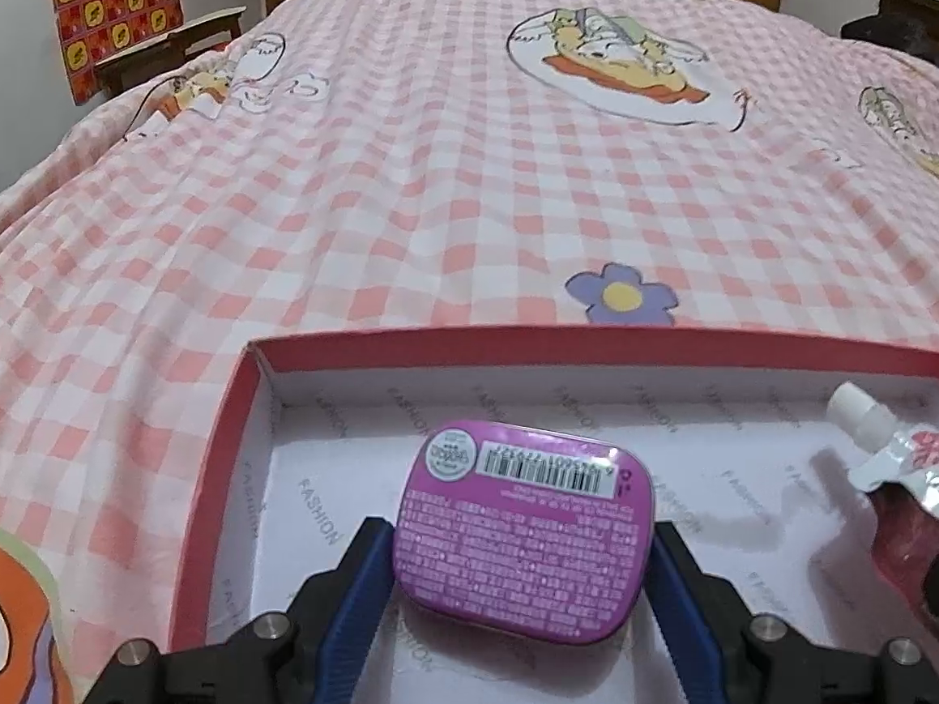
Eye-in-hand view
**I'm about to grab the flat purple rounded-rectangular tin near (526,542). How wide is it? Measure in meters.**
Around 0.056 meters, I'd say.

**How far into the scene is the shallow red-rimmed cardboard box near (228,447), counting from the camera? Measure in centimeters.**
About 12.0 centimeters.

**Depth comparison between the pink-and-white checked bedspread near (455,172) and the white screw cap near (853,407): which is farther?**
It's the pink-and-white checked bedspread.

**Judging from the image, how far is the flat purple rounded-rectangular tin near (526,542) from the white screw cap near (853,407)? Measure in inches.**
4.5 inches or so.

